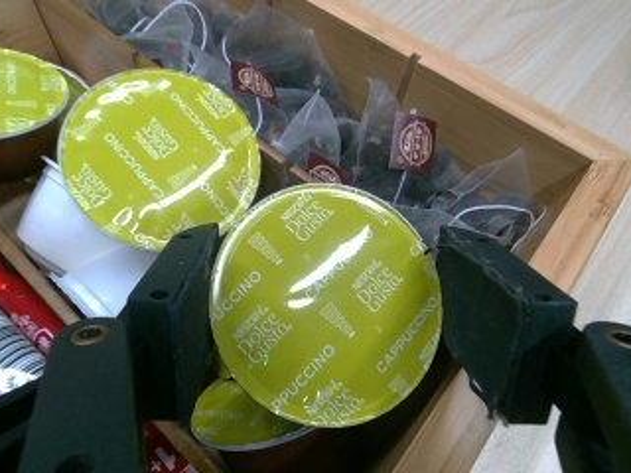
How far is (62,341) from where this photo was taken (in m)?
0.061

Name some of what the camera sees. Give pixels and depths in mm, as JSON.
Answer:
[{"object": "box", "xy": [582, 164], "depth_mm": 139}]

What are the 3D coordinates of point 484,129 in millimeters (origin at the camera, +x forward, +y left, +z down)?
(153, -59, -38)

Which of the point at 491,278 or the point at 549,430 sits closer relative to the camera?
the point at 491,278

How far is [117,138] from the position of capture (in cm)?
11.1

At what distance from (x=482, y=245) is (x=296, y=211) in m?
0.038

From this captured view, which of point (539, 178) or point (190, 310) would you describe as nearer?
point (190, 310)

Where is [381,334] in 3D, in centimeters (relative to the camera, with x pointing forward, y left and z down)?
(8.6, -1.3, 1.9)

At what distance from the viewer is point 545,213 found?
14.4 cm

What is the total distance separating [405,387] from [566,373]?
0.093 ft

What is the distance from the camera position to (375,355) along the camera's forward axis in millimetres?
85

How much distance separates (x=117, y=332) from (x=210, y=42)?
0.146 m

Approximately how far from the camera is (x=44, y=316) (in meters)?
0.100

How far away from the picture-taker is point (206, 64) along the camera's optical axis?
159 millimetres

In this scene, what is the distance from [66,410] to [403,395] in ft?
0.193

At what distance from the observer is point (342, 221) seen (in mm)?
92

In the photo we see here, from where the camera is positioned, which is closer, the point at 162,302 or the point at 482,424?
the point at 162,302

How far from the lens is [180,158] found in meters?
0.116
